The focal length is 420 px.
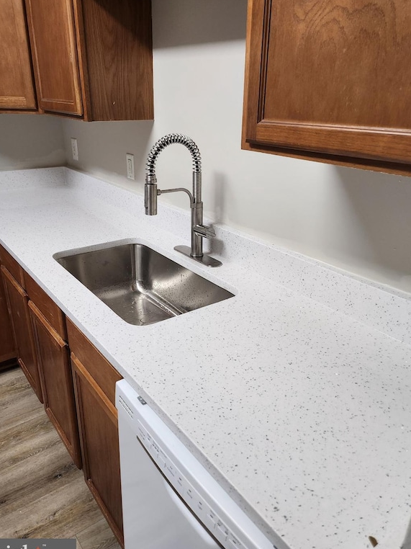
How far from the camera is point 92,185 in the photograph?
7.42 feet

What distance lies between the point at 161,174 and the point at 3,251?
0.79 m

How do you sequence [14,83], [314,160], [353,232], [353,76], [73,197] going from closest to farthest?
[353,76], [314,160], [353,232], [14,83], [73,197]

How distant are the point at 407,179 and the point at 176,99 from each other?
0.97m

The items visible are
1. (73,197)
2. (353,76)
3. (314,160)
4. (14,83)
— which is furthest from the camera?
(73,197)

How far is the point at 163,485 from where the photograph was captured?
84cm

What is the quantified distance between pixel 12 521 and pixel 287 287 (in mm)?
1277

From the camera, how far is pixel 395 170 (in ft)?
2.19

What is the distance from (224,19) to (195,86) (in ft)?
0.81

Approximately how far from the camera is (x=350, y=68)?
678 mm

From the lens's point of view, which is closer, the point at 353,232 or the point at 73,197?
the point at 353,232

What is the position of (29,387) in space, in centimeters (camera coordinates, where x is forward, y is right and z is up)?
(217, -91, -58)

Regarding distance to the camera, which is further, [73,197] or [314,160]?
[73,197]

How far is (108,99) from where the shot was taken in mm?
1586

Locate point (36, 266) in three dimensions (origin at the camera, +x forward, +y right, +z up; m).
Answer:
(1.44, -0.58, 0.03)

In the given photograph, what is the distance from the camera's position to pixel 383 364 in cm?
96

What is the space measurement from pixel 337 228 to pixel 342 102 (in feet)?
1.59

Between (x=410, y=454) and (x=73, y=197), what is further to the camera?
(x=73, y=197)

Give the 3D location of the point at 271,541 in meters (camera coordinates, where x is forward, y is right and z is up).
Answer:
(0.62, 0.10, -0.39)

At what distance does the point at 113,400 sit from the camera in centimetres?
111

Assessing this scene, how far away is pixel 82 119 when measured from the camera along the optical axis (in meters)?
1.60

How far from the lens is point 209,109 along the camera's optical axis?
4.78ft

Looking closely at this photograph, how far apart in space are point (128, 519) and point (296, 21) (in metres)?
1.16
